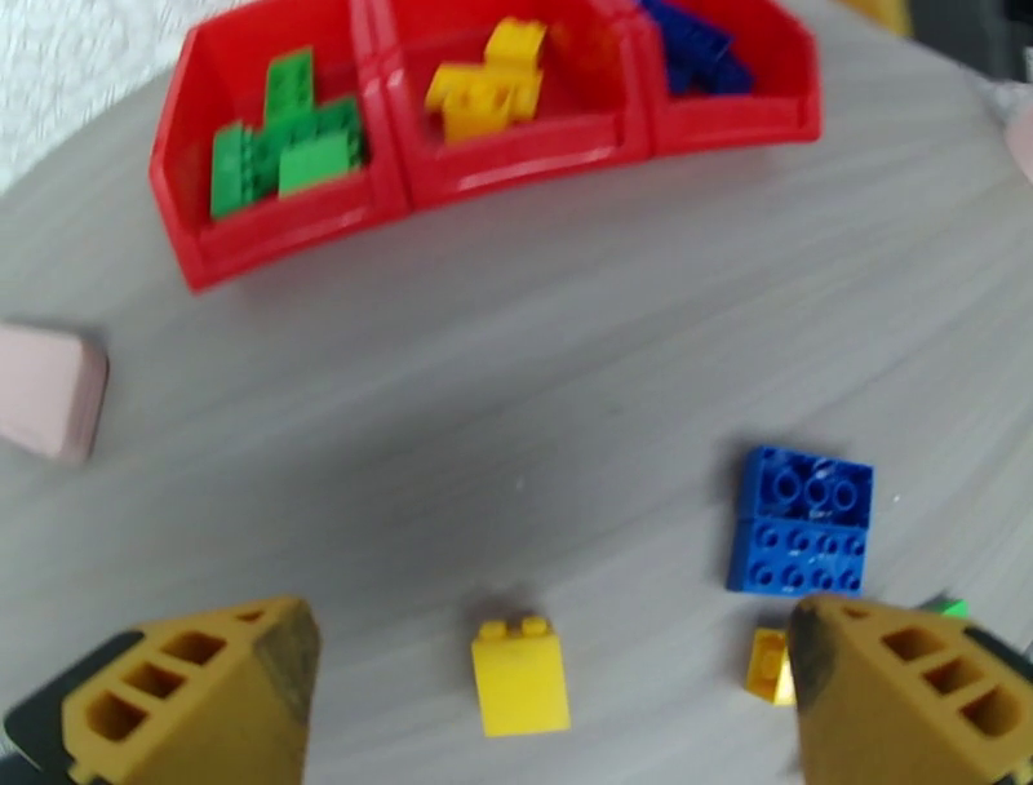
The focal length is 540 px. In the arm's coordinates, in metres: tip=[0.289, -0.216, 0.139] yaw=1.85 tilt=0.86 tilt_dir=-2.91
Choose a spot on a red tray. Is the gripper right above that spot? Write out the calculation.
Red tray: at (517, 156)
Spot straight below the gripper: (524, 610)
Offset right in the image ≈ -0.008 m
Offset up in the image ≈ 0.195 m
Image right, in the arm's axes = (cos(yaw), sin(yaw)) = (cos(1.85), sin(1.85)) = (-0.276, 0.961)
Image up, in the arm's axes = (-sin(yaw), cos(yaw)) = (-0.961, -0.276)
Move = offset right × image right + offset up × image up = -0.008 × (-0.276, 0.961) + 0.195 × (-0.961, -0.276) = (-0.185, -0.062) m
Target = tip + move = (0.289, -0.216) + (-0.185, -0.062) = (0.104, -0.278) m
Distance to move = √((-0.185)² + (-0.062)²) = 0.195 m
Lined up (within 0.02 m)? 0.195 ≥ 0.02, so no
